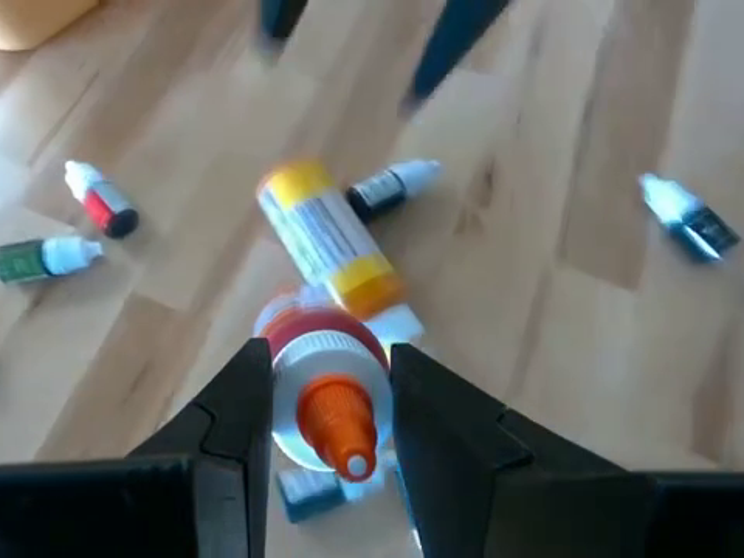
Question: Using a camera frame where z increases straight out from the lens, is the z value of the orange nozzle smaller than that of the white cap at pixel (72, 253)?
Answer: yes

Question: From the camera's view, is the claim 'the orange nozzle is not right of the white cap at pixel (72, 253)' mistaken?
Answer: yes

Question: Between the white cap at pixel (72, 253) and the orange nozzle, which would min() with key set to pixel x return, the white cap at pixel (72, 253) or the orange nozzle?
Answer: the white cap

Question: A list sorted from nearest to farthest from the camera puts the orange nozzle before the white cap at pixel (72, 253). Is that order wrong or correct?
Answer: correct

Question: Scanning the photo bottom row first and moving up, which gets encountered later, the orange nozzle or the white cap at pixel (72, 253)?
Answer: the white cap

